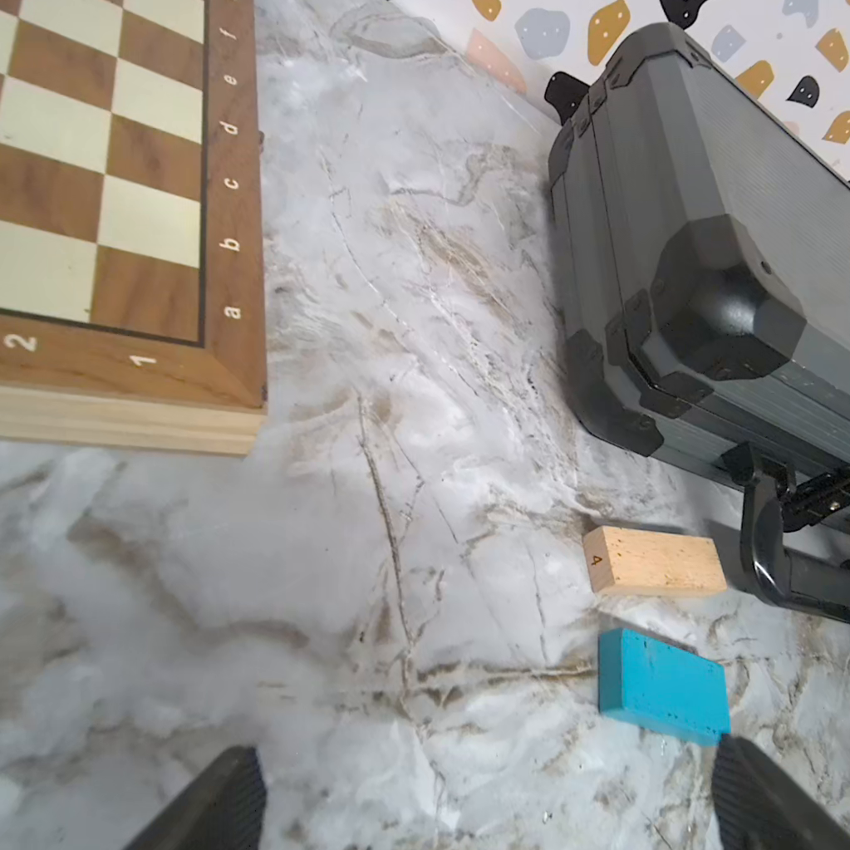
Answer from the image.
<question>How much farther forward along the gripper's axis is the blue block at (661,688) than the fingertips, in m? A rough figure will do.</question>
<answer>0.10 m</answer>
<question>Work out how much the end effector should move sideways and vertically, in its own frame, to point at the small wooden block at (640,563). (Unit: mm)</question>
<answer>66 mm right / 61 mm down</answer>
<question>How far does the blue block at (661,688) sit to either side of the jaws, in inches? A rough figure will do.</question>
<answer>3 in right</answer>
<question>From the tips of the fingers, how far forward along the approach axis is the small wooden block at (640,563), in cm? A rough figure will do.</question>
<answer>14 cm</answer>
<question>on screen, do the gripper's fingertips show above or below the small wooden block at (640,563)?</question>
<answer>below</answer>
